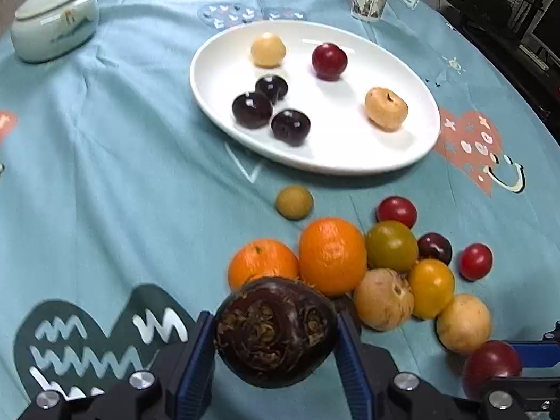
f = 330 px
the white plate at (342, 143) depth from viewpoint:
28 centimeters
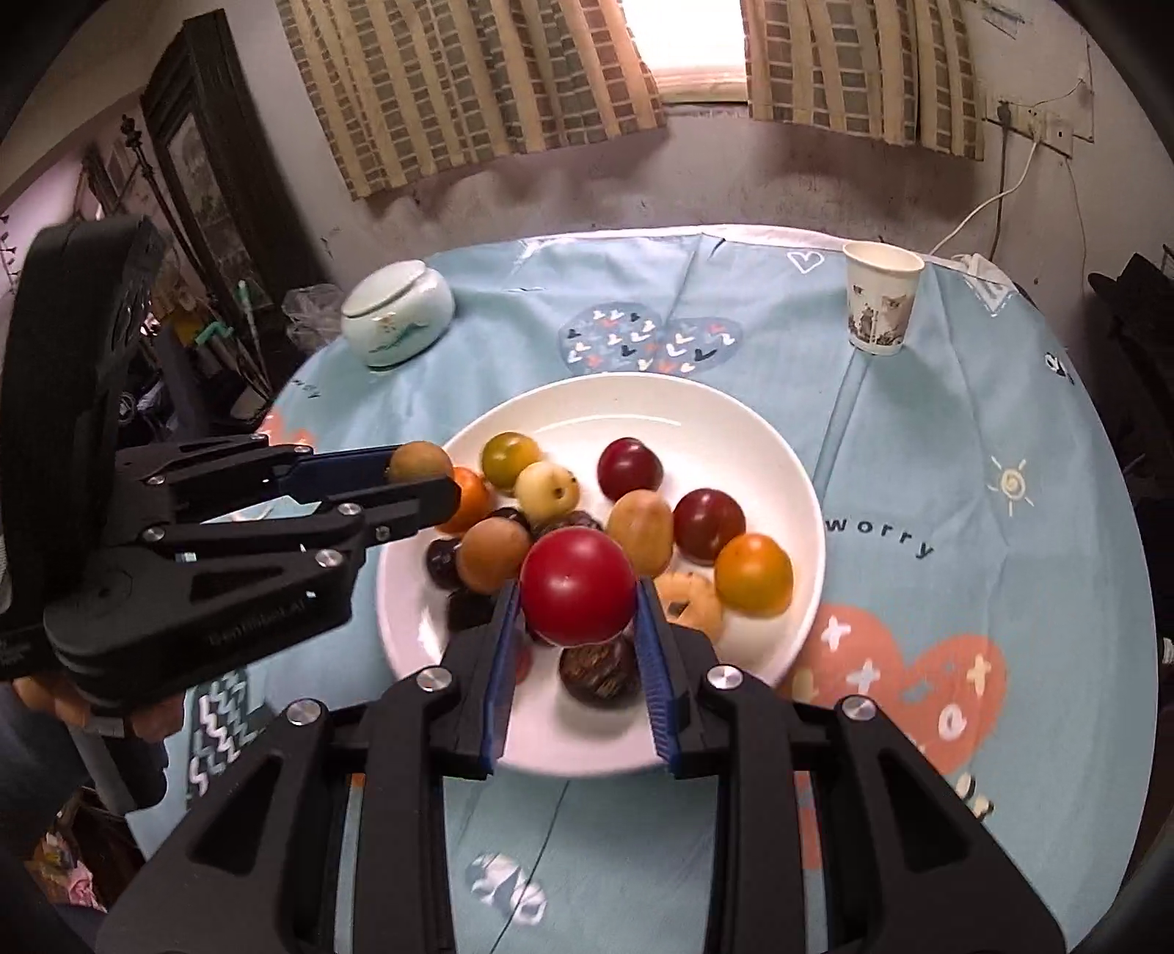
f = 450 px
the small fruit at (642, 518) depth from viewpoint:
22 centimeters
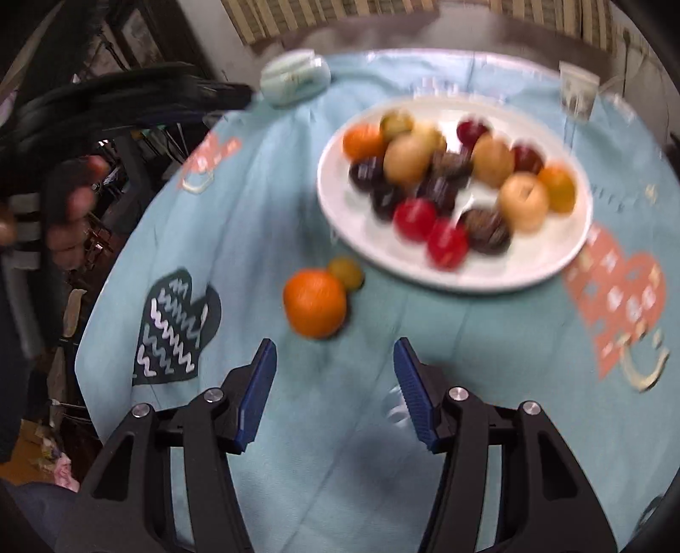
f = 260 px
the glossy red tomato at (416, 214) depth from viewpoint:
17 centimeters
